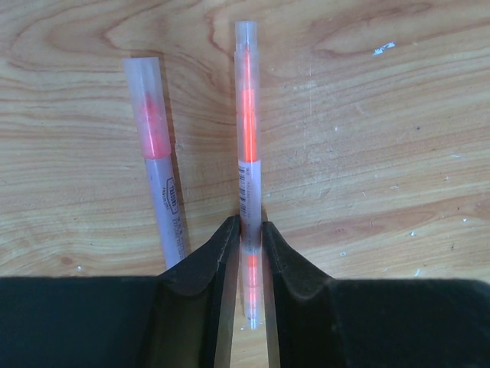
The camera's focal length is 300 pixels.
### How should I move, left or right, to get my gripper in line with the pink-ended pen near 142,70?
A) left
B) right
A

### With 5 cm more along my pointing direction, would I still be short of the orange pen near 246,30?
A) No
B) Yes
A

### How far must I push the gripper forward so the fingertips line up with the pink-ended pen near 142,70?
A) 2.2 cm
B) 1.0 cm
A

